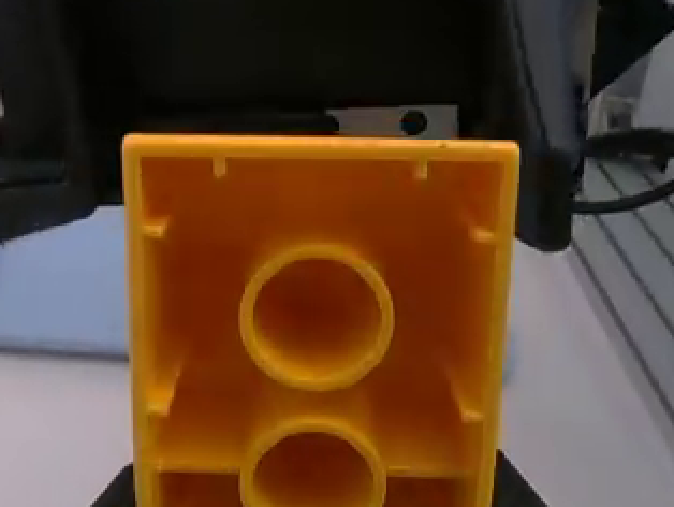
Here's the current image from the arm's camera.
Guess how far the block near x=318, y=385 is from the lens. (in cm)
8 cm

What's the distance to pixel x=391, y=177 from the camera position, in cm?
8 cm

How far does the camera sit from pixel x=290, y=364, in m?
0.08 m

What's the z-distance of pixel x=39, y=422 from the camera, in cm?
49 cm

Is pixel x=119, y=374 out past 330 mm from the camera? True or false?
true

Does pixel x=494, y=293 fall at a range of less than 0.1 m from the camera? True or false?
true

